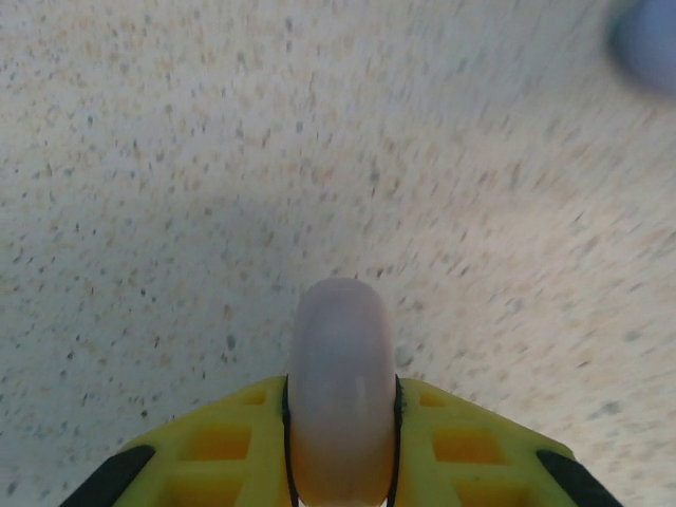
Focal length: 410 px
**Question:** Estimate the camera's range to the spot at (432, 185). (in cm) Digits only.
**Answer:** 16.3

**Question:** What depth does the camera see the pale pink case seen at (340, 333) at (cm)? Digits only.
**Answer:** 7.4

**Question:** In this picture, how far from the camera is the spot at (637, 161) (cm)? Digits only.
**Answer:** 15.9

**Question:** How far back from the lens is the spot at (641, 324) (cm)? Digits only.
**Answer:** 14.5

